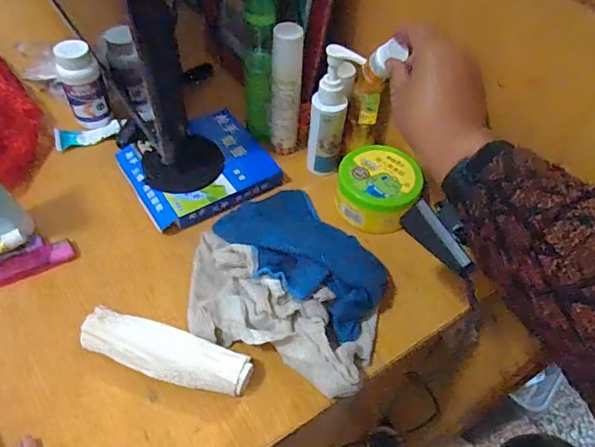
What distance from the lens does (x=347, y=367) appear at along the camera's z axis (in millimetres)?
408

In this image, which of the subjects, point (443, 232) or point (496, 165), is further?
point (443, 232)

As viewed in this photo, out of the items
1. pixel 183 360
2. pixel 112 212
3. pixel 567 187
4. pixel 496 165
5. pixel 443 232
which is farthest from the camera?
pixel 112 212

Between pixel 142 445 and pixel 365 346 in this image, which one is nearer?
pixel 142 445

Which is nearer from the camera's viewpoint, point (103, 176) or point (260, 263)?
point (260, 263)

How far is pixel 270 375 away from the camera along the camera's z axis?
43.2cm

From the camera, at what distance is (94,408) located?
406 mm

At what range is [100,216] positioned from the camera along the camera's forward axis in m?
0.535

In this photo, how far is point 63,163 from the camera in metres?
0.584

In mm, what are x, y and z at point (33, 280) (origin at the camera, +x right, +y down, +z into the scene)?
(-270, 58, 475)

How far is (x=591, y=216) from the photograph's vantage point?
0.936 feet

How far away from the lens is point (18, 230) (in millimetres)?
482

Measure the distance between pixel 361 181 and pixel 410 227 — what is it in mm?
142

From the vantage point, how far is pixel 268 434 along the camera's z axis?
1.313 feet

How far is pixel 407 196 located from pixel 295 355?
8.50 inches

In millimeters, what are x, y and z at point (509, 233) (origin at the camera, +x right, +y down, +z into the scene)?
(143, 7, 316)

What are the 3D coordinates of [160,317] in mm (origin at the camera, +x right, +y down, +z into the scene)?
(-135, 93, 457)

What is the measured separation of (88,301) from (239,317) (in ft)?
0.523

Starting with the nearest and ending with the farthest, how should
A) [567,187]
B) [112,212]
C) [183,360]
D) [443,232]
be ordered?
1. [567,187]
2. [443,232]
3. [183,360]
4. [112,212]

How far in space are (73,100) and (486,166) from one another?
19.98 inches

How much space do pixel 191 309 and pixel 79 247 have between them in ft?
0.487

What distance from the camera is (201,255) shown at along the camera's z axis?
1.639ft
